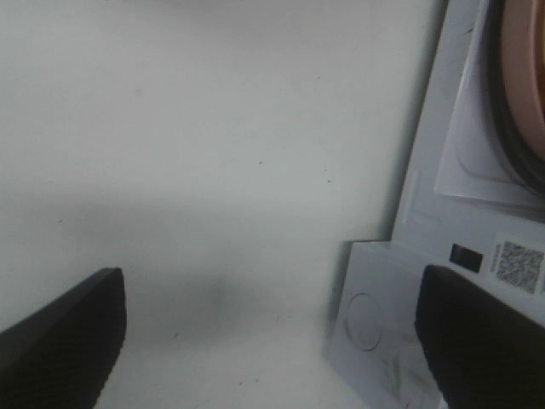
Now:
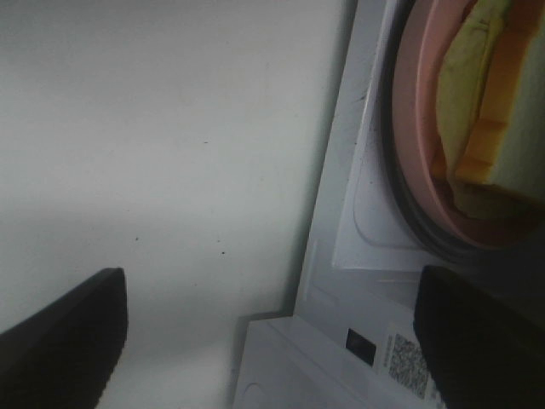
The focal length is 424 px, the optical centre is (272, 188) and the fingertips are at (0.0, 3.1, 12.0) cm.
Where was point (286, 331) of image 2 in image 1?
[388, 251]
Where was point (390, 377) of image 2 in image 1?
[498, 279]
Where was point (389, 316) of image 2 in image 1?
[498, 227]
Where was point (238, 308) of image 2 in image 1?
[341, 234]
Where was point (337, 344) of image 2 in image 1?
[441, 259]
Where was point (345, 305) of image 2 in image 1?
[449, 224]
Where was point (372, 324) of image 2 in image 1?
[479, 236]
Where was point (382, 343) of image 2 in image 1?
[490, 252]
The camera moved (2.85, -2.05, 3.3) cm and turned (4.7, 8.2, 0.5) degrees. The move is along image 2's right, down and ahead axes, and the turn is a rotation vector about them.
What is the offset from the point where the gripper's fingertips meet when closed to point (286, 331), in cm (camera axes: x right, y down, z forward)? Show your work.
Same point in image 1: (388, 251)
Lens distortion: small
With the camera's turn undone = (388, 251) rotated by (-4.7, -8.2, -0.5) degrees = (327, 284)
Parallax in y = 284 - 331 = -47 px
Pixels from centre = 284 - 188 = 96 px
Depth = (focal length * move down - pixels from centre * move ahead) / parallax = (424 * (-2.05) - 96 * 3.3) / (-47) = (-869.2 - 316.8) / (-47) = -1186 / (-47) = 25.2 cm
Right of the camera = (x - centre x) * depth / focal length = (286 - 272) * 25.2 / 424 = 0.8 cm
Down from the camera = (y - centre y) * depth / focal length = (331 - 188) * 25.2 / 424 = 8.5 cm
Offset = (right, down, depth) - fingertips = (0.8, 8.5, 25.2) - (0.0, 3.1, 12.0) = (0.8, 5.4, 13.2) cm
Between the fingers? no
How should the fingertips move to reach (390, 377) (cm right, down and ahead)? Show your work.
Same point in image 1: (498, 279)
Lens distortion: small
With the camera's turn undone = (498, 279) rotated by (-4.7, -8.2, -0.5) degrees = (430, 308)
Parallax in y = 308 - 377 = -69 px
Pixels from centre = 308 - 188 = 120 px
Depth = (focal length * move down - pixels from centre * move ahead) / parallax = (424 * (-2.05) - 120 * 3.3) / (-69) = (-869.2 - 396) / (-69) = -1265.2 / (-69) = 18.3 cm
Right of the camera ~ 5.0 cm
Down from the camera ~ 8.0 cm
Offset = (right, down, depth) - fingertips = (5.0, 8.0, 18.3) - (0.0, 3.1, 12.0) = (5.0, 4.9, 6.3) cm
Between the fingers? no
